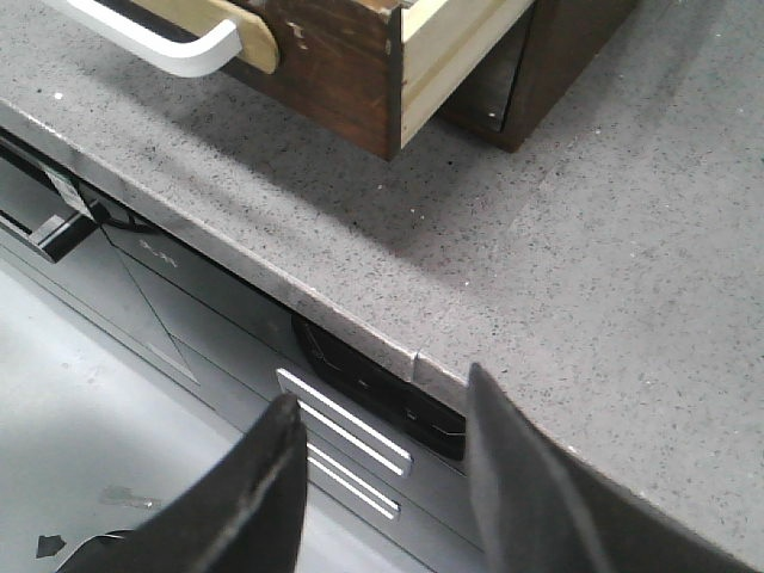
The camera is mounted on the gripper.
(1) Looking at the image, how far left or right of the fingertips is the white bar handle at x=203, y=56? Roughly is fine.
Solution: Left: 0.08 m
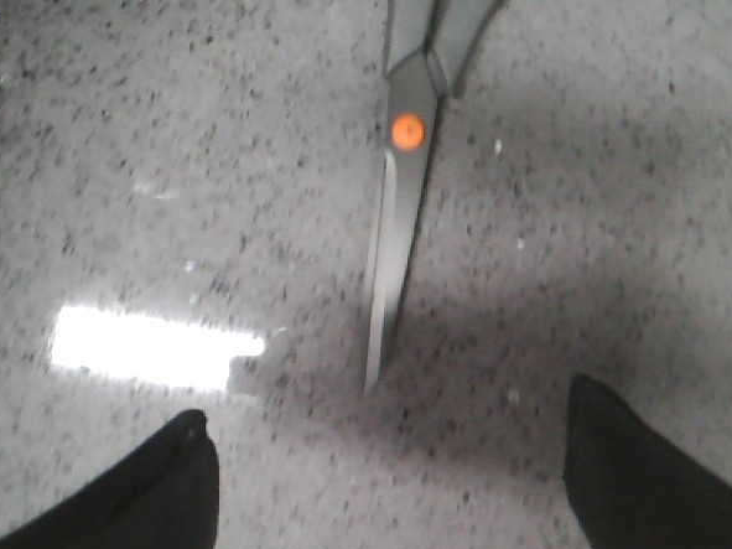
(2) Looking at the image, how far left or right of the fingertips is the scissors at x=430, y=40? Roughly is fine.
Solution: Right: 0.01 m
